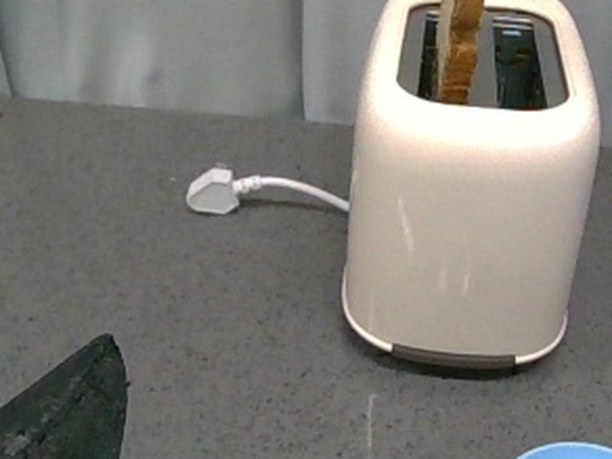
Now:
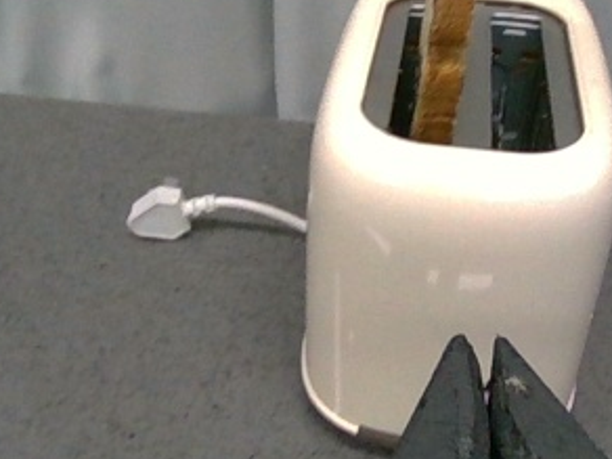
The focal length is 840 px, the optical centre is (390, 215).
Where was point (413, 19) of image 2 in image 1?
[430, 22]
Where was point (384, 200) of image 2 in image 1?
[417, 148]
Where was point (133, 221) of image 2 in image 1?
[191, 197]
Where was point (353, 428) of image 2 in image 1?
[387, 346]
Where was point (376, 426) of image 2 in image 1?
[406, 343]
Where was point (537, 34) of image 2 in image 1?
[530, 33]
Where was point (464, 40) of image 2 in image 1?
[477, 25]
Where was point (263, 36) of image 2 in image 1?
[292, 48]
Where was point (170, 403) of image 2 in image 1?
[234, 335]
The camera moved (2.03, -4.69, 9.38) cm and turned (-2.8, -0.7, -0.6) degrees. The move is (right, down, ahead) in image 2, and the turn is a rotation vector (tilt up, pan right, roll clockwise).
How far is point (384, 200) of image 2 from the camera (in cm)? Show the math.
Same point in image 1: (417, 148)
Lens distortion: small
Corrected for the turn = (417, 148) rotated by (2.8, 0.7, 0.6) degrees = (428, 107)
Disparity in y = 107 - 200 = -93 px
Pixels from centre = 107 - 215 = -108 px
Depth = (focal length * move down - pixels from centre * move ahead) / disparity = (840 * (-4.69) - (-108) * 9.38) / (-93) = (-3939.6 - (-1013.04)) / (-93) = -2926.56 / (-93) = 31.5 cm
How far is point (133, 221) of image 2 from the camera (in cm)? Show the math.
Same point in image 1: (191, 197)
Lens distortion: small
Corrected for the turn = (191, 197) rotated by (2.8, 0.7, 0.6) degrees = (202, 154)
Disparity in x = 202 - 133 = 69 px
Pixels from centre = 202 - 390 = -188 px
Depth = (focal length * move right - pixels from centre * move ahead) / disparity = (840 * 2.03 - (-188) * 9.38) / 69 = (1705.2 - (-1763.44)) / 69 = 3468.64 / 69 = 50.3 cm
